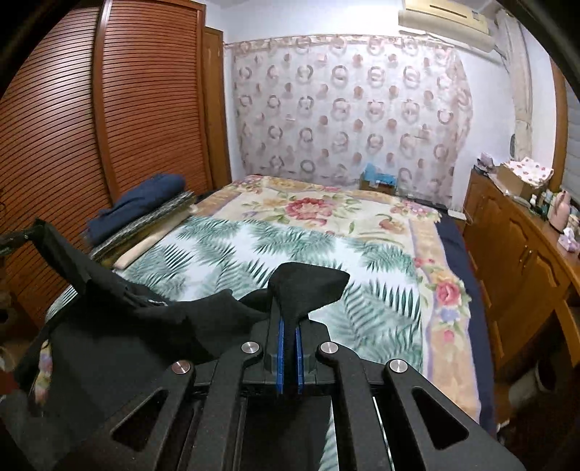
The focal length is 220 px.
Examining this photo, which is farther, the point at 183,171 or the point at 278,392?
the point at 183,171

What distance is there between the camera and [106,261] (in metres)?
0.34

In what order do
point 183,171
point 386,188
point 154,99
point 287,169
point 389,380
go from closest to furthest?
1. point 389,380
2. point 154,99
3. point 183,171
4. point 386,188
5. point 287,169

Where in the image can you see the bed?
(290, 246)

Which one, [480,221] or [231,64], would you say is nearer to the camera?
[480,221]

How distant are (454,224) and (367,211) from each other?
1.851 ft

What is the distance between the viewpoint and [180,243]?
1.450 ft

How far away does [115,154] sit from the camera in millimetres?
671

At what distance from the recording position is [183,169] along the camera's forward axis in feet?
3.60

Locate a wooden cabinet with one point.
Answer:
(526, 261)

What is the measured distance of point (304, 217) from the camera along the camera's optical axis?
1.05 meters

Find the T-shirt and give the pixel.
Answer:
(120, 326)

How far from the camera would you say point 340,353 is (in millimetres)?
77

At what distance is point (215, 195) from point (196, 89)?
2.184ft

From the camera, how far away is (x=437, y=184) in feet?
5.35

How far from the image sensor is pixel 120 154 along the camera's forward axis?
696 millimetres

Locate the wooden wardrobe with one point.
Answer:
(73,145)

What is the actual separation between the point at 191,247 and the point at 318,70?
1898mm

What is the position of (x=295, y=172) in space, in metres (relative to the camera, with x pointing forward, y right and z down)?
(2.094, 0.056, -0.754)

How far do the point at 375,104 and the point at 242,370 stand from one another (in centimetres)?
202.6

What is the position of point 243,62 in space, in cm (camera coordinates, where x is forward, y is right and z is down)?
(157.1, -45.0, -179.9)
